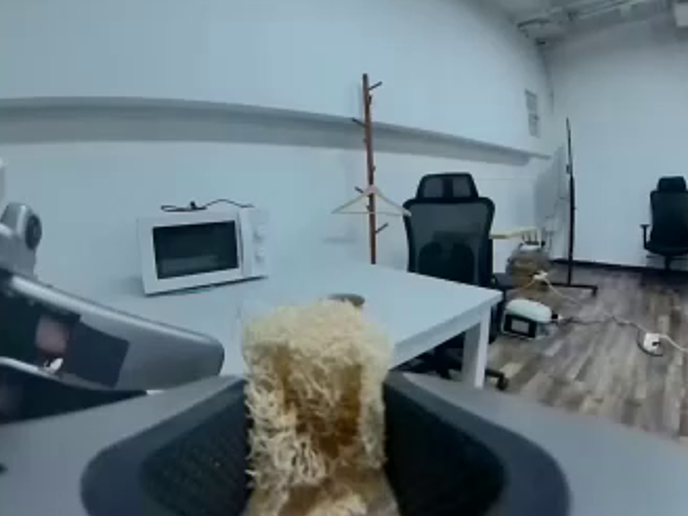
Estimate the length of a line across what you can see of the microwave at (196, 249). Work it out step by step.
Actual span ≈ 39.4 cm
Endpoints: (141, 255), (264, 243)
Span in the image = √((264 − 141)² + (255 − 243)²) = 124 px
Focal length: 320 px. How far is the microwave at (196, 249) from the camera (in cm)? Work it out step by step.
Depth = focal length × actual span ÷ span in the image = 320 × 39.4 ÷ 124 = 101.7 cm
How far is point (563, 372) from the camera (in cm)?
140.9
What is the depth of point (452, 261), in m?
1.645
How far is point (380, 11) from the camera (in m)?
1.868
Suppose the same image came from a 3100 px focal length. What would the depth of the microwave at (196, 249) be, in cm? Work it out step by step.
Depth = focal length × actual span ÷ span in the image = 3100 × 39.4 ÷ 124 = 985.0 cm
